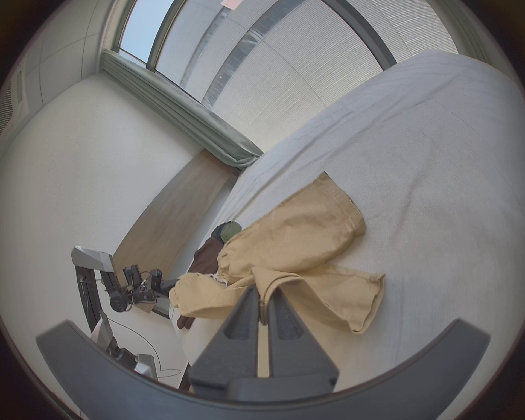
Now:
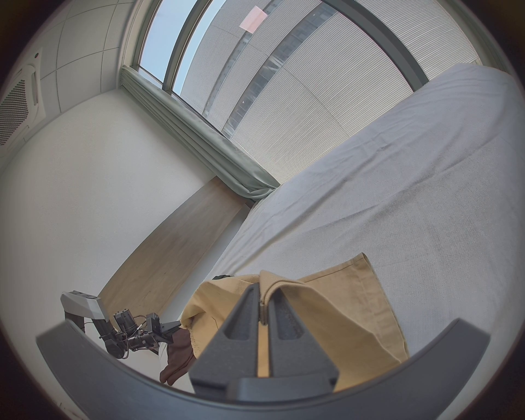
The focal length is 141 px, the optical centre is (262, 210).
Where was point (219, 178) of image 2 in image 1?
[207, 150]
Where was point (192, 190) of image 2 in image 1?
[183, 163]
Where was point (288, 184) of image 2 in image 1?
[271, 151]
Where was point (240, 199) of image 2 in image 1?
[228, 168]
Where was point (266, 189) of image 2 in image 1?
[251, 158]
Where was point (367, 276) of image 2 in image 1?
[327, 183]
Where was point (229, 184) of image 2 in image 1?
[217, 155]
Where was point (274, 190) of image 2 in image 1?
[258, 158]
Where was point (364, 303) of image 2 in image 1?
[327, 195]
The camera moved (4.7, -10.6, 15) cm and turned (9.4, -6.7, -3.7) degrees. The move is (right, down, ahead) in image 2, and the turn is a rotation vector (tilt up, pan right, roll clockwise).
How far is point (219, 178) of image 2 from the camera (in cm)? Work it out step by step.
Match in image 1: (207, 150)
Lens distortion: too large to triangulate
Estimated depth ~ 126.8 cm
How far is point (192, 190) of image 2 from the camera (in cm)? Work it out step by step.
Match in image 1: (183, 163)
Lens distortion: too large to triangulate
Estimated depth ~ 115.5 cm
